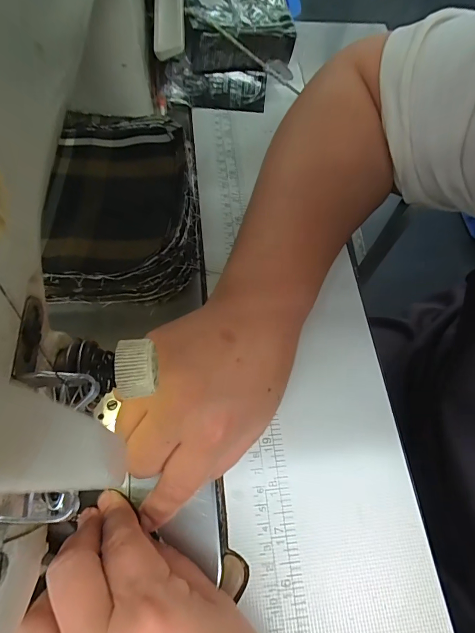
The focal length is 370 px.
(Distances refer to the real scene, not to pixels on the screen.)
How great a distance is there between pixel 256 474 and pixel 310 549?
5.1 cm

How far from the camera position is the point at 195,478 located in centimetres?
18.6

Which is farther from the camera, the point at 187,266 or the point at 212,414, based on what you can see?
the point at 187,266

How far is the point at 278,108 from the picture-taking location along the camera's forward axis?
0.36 meters

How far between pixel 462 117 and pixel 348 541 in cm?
26.6

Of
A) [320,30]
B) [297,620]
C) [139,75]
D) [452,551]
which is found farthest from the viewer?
[320,30]

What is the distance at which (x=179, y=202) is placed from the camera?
0.24m

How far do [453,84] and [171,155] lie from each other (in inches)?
7.13

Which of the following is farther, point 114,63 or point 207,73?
point 207,73

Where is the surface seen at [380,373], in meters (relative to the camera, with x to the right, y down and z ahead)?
(0.100, 0.040, 0.258)

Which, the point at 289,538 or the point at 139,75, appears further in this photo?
the point at 139,75

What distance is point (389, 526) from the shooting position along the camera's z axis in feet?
0.73

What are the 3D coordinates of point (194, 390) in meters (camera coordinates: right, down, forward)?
(-0.021, 0.037, 0.183)

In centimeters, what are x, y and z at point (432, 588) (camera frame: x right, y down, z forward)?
(11.2, 15.6, 21.0)

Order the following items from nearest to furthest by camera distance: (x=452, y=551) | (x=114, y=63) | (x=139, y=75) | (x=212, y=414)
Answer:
(x=212, y=414) → (x=114, y=63) → (x=139, y=75) → (x=452, y=551)

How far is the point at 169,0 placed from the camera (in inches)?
11.80

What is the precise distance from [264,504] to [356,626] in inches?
3.03

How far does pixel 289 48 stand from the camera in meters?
0.33

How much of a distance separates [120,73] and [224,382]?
0.23m

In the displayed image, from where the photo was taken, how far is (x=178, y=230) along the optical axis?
22.6cm

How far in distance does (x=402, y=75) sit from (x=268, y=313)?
0.586 ft

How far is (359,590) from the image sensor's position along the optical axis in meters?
0.21

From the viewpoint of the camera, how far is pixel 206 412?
0.18m
